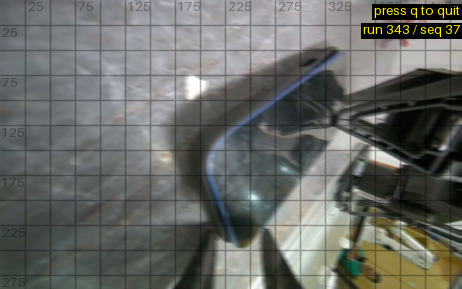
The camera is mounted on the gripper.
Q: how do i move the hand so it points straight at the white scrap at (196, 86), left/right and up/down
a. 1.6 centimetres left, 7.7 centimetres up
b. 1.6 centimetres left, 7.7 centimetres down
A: a.
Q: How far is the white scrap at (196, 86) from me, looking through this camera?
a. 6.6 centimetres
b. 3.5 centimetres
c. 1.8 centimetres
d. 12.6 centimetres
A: a.
